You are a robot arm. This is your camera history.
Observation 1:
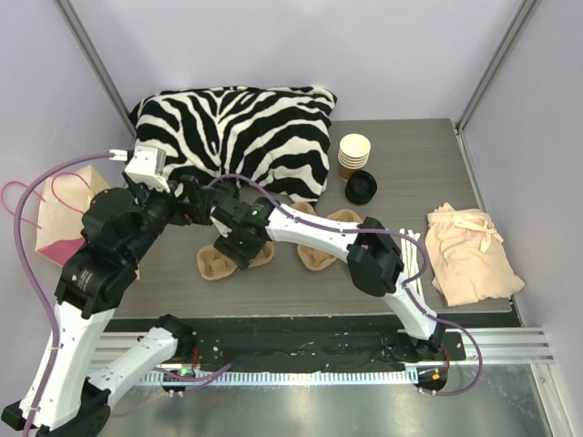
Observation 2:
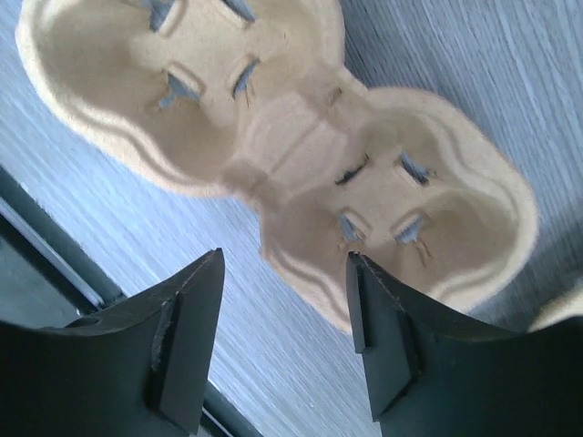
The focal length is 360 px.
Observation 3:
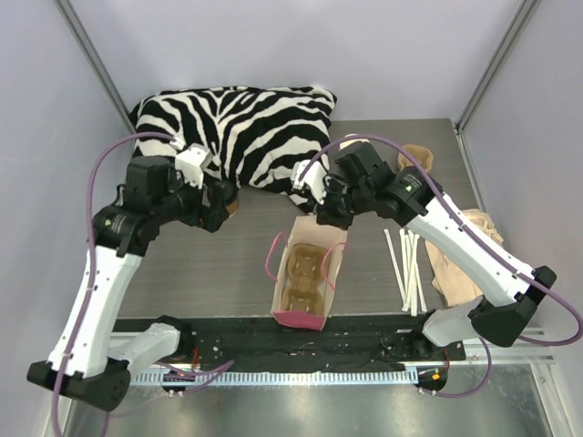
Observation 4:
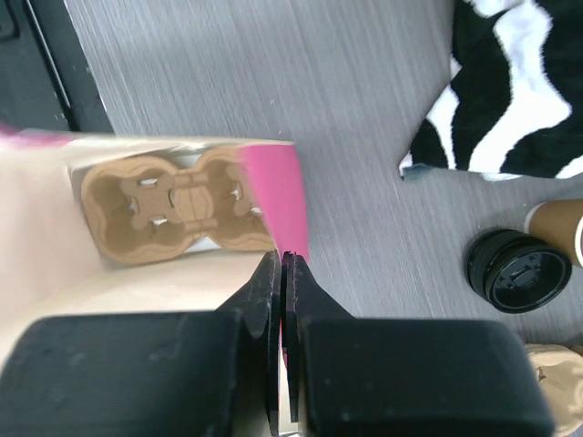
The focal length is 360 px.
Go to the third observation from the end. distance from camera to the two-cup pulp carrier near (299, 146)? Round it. approx. 14 centimeters
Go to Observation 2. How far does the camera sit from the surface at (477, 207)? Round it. approx. 15 centimeters
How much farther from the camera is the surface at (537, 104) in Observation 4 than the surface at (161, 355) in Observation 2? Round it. 25 centimeters
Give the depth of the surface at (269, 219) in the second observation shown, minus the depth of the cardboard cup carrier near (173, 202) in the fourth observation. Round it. -20 centimeters
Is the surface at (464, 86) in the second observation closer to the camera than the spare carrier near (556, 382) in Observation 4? yes
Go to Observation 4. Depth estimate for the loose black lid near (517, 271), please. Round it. approx. 39 centimeters
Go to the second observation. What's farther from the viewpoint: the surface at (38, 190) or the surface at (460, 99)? the surface at (38, 190)
